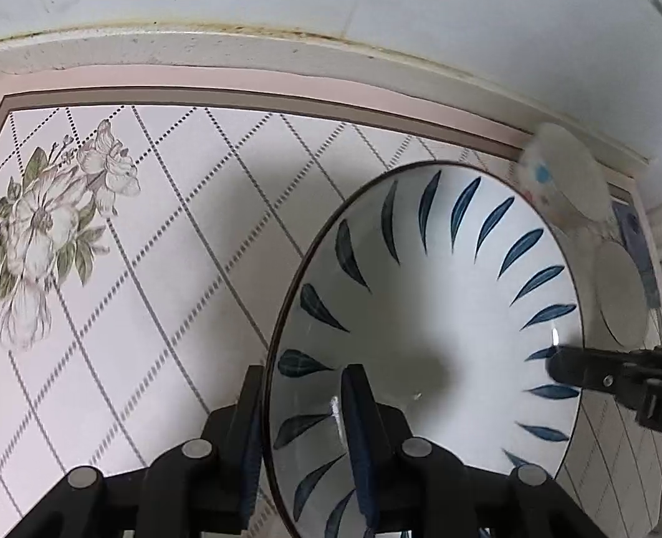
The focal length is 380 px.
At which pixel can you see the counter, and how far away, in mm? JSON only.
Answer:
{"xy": [100, 350], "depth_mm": 222}

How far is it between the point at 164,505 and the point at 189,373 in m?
0.190

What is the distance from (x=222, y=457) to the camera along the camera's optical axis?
3.02 inches

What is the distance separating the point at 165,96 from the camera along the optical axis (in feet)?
0.982

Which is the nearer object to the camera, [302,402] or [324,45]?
[302,402]

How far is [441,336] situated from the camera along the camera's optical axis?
185 millimetres

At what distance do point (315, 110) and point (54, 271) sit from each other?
26.3cm

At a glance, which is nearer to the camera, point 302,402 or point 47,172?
point 302,402

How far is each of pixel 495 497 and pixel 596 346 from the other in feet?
1.227

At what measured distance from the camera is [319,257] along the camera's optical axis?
0.477ft

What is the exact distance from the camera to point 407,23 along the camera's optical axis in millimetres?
305

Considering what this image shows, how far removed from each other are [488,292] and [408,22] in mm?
267

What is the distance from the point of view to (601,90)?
35.2 cm

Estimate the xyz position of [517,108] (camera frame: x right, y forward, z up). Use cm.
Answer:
(22.9, 39.5, 19.3)

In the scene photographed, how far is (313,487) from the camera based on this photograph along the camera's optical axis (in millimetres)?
133

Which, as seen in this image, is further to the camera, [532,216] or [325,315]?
[532,216]

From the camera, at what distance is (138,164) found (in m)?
0.272

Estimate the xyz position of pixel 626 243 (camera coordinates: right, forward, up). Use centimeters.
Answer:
(41.0, 41.2, 3.7)
